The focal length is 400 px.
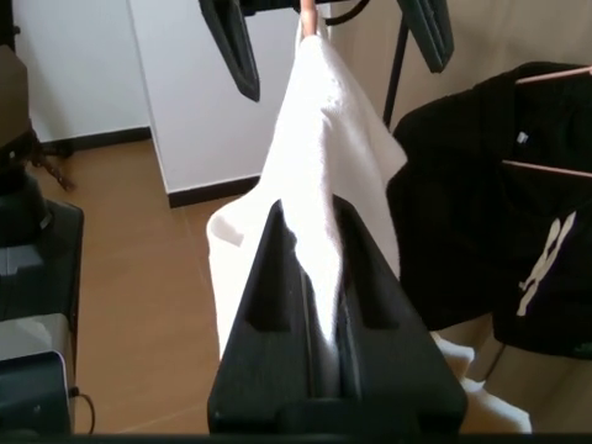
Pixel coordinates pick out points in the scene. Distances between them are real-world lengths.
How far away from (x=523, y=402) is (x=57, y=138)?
8.179ft

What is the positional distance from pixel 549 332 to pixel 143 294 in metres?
1.350

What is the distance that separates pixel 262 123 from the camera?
6.526 ft

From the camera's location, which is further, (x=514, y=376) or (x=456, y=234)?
(x=514, y=376)

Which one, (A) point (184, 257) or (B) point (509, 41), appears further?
(A) point (184, 257)

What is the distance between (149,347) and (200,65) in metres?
1.175

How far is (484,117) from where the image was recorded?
1.694 feet

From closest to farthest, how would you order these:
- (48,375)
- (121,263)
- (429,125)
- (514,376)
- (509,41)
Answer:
(48,375), (429,125), (509,41), (514,376), (121,263)

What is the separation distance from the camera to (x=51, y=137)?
2189 millimetres

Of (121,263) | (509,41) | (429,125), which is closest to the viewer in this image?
(429,125)

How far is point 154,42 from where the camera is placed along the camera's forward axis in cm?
159.0

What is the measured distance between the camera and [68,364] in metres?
0.398

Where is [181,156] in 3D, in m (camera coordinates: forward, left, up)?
(1.923, 0.559, 0.324)

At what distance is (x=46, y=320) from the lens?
0.414 metres

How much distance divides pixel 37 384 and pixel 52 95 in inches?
84.87

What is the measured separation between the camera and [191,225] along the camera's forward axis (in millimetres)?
1864

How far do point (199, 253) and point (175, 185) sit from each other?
0.476m

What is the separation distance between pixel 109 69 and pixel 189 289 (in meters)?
1.354

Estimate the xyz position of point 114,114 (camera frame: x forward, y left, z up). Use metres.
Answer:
(2.252, 1.055, 0.627)

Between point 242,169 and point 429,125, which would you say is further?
point 242,169

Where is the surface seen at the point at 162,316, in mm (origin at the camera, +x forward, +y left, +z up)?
(1457, 498, -351)

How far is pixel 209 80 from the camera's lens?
176.1 centimetres

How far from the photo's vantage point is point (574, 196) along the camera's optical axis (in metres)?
0.520
